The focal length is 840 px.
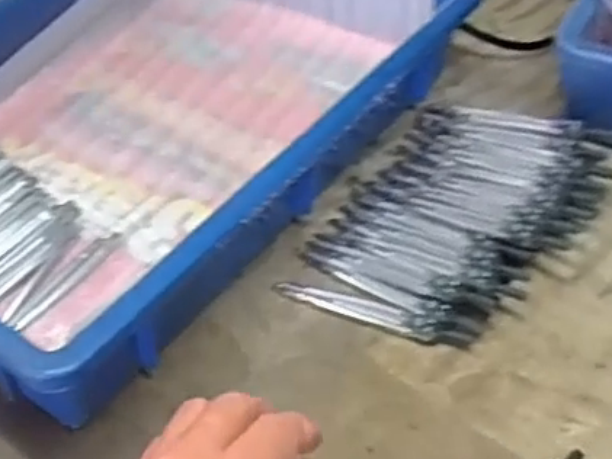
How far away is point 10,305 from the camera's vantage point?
0.470 m

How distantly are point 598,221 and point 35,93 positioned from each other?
1.306ft

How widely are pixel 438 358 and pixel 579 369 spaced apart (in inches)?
2.79

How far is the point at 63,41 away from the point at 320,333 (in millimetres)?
339

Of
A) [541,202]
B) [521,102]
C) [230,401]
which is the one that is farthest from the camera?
[521,102]

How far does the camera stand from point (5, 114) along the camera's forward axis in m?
0.594

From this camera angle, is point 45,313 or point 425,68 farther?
point 425,68

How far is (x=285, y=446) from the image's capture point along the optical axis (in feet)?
1.082

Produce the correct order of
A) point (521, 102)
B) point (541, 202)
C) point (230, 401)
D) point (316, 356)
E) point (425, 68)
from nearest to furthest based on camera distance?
1. point (230, 401)
2. point (316, 356)
3. point (541, 202)
4. point (425, 68)
5. point (521, 102)

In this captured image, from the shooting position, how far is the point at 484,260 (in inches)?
19.99

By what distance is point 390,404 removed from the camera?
45.5cm

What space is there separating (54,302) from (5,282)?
33 mm

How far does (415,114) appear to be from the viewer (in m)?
0.626

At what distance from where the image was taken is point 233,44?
66.9 centimetres

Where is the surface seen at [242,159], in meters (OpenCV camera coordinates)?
(-0.044, -0.048, 0.567)

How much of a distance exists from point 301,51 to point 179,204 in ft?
0.609

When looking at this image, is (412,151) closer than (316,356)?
No

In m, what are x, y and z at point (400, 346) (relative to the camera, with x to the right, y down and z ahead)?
(0.050, 0.064, 0.482)

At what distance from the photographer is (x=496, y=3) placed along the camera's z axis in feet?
2.407

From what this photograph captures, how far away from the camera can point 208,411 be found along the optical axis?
13.46 inches

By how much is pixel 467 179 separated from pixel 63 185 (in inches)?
10.36

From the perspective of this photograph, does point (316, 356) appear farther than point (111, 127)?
No

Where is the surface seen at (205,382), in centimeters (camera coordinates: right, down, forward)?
(-5.5, 8.3, 45.4)
